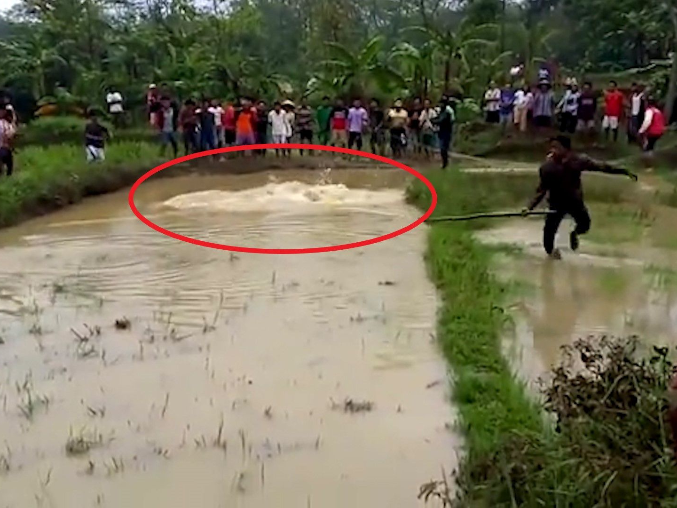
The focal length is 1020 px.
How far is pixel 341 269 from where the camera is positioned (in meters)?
9.56

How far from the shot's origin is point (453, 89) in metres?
20.2

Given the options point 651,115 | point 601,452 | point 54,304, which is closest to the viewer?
point 601,452

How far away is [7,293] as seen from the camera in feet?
29.2

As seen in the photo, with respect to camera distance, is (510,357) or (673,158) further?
(673,158)

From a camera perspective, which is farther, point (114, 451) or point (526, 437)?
point (114, 451)

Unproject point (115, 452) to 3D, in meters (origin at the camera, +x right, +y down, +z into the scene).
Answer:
(-1.10, 0.98, 5.07)

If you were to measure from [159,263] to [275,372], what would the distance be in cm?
403

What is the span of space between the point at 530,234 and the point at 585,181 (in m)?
4.47

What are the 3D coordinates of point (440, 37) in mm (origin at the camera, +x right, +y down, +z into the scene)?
(1950, -4129, 19452)

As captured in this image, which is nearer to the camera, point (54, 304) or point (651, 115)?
point (54, 304)

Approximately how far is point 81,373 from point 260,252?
169 inches

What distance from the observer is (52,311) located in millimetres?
8123

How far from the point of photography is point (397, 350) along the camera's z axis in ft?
22.1

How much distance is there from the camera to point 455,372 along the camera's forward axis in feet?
19.9

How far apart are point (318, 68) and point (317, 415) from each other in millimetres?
17623

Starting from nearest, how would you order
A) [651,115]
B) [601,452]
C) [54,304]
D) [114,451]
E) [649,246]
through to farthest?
[601,452]
[114,451]
[54,304]
[649,246]
[651,115]

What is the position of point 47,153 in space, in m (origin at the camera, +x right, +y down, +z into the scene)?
(-4.43, -1.54, 15.61)

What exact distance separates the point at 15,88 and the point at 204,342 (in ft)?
50.1

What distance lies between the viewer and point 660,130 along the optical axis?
16.0m

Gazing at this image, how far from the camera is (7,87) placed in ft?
67.5

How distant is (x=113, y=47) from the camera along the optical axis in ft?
72.5

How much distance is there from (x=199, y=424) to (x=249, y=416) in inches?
11.0
